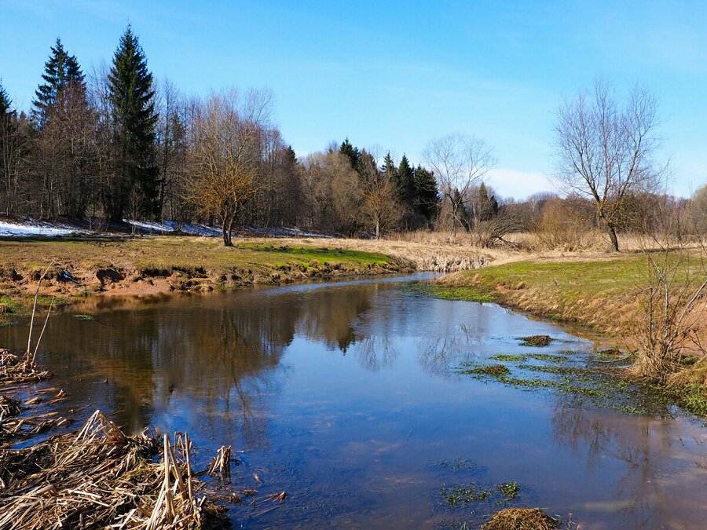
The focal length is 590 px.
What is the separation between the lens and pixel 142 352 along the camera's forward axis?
11.6 m

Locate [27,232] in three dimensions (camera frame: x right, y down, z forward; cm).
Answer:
(-1939, -196, 3428)

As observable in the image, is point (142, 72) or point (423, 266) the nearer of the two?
point (423, 266)

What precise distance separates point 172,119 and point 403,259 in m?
28.2

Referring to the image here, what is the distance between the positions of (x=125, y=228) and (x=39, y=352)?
33.9 metres

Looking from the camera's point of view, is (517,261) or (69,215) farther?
(69,215)

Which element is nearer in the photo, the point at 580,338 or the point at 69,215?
the point at 580,338

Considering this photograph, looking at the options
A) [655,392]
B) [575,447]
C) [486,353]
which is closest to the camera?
[575,447]

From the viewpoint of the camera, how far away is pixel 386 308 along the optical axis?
62.1 feet

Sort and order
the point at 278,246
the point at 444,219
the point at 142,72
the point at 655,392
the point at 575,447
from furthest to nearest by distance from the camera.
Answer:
the point at 444,219 → the point at 142,72 → the point at 278,246 → the point at 655,392 → the point at 575,447

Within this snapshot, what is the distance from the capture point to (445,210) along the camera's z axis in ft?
185

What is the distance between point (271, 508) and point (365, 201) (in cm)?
6200

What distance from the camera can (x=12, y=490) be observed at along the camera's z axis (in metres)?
4.98

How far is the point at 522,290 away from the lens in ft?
68.1

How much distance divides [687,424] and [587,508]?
3088 millimetres

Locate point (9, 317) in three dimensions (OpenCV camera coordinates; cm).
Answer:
(-870, 133, 1457)

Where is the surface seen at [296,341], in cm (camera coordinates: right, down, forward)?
(-133, 177, 1360)

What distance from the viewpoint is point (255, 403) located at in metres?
8.51

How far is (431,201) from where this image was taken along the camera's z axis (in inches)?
3097

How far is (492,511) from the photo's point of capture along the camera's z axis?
529 cm

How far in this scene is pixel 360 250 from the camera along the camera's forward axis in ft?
132

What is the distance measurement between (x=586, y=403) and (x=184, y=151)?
49506 millimetres

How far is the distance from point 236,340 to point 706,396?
29.9 ft
